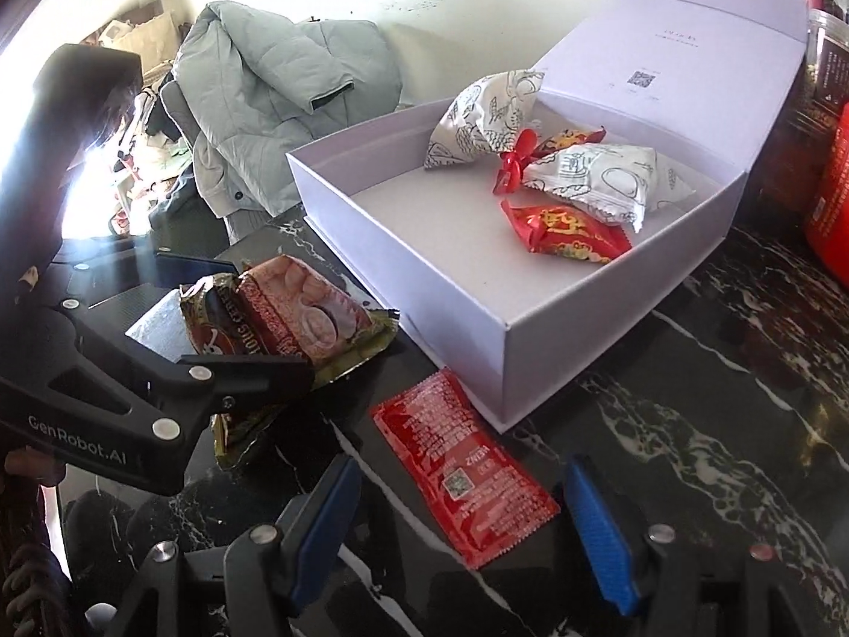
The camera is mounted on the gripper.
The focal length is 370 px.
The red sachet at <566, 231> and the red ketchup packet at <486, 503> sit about 13.5 centimetres from each other.
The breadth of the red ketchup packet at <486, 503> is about 3.3 centimetres.
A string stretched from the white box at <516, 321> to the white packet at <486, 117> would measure 18.1 centimetres.
